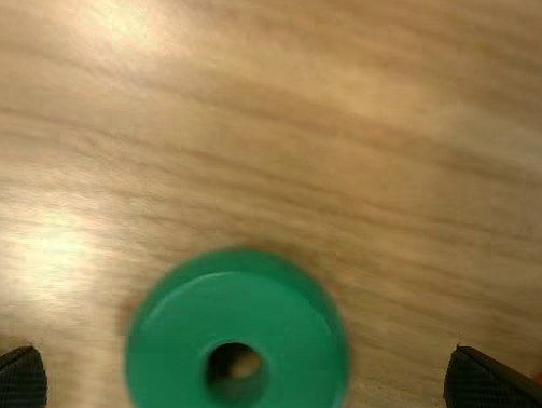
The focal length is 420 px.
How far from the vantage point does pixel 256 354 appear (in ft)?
0.38

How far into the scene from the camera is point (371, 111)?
0.12m

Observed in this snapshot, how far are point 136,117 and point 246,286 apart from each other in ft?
0.19

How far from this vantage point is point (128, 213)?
117 mm

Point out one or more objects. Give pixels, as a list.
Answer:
- dark green ring (236, 364)

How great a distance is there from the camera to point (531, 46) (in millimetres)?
122

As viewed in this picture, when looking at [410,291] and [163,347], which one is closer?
[163,347]

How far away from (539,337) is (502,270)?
22 millimetres

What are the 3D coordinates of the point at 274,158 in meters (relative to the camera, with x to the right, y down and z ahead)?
(0.001, -0.013, 0.118)

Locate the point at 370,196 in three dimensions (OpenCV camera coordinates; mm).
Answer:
(28, -2, 120)

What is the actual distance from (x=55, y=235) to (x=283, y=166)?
2.68 inches

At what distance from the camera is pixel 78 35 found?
116 millimetres

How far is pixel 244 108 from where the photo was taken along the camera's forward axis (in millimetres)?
118

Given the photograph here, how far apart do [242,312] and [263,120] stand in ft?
0.17

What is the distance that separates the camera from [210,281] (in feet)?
0.32

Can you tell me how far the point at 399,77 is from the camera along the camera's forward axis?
0.394 feet

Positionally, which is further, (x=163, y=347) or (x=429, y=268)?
(x=429, y=268)
